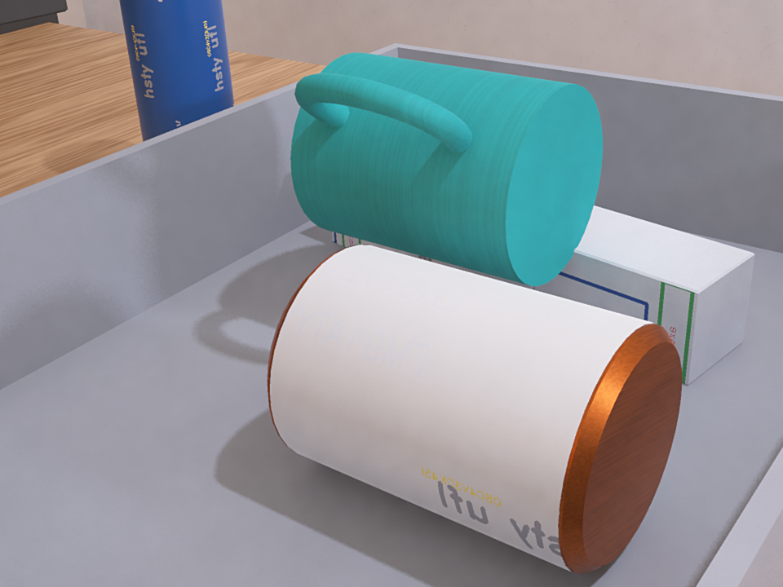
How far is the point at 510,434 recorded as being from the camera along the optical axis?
267 millimetres

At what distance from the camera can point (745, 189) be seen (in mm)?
474

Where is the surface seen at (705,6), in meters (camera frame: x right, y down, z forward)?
(0.250, -0.229, 0.809)

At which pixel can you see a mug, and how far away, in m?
[459,183], 0.351 m

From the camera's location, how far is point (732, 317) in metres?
0.391

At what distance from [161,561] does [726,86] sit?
66.7 centimetres

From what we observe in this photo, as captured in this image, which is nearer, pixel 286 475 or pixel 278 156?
pixel 286 475

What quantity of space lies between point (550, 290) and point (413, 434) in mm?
148

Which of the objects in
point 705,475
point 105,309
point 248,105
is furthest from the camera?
point 248,105

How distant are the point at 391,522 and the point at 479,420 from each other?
6.7 cm

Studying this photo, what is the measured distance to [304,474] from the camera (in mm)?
345

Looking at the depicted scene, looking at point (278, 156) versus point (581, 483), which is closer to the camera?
point (581, 483)

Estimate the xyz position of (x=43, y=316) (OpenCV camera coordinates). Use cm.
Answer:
(-14.0, 0.9, 40.9)

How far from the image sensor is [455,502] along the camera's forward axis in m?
0.286

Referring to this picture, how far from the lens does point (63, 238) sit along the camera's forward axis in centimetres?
40.7

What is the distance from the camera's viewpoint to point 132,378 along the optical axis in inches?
15.90

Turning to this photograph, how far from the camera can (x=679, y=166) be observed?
48.9 centimetres

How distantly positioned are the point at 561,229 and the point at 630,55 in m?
0.530
